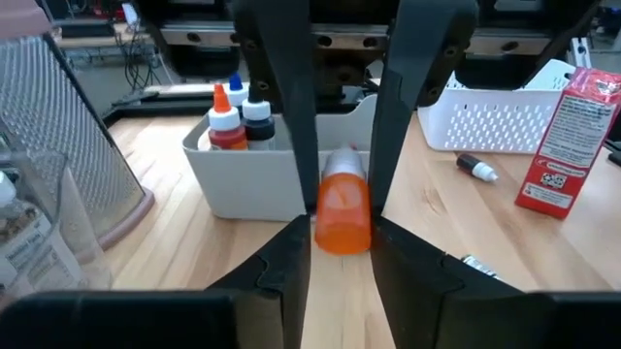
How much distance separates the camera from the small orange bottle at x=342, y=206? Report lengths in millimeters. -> 95 mm
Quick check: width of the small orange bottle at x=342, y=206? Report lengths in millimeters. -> 17 mm
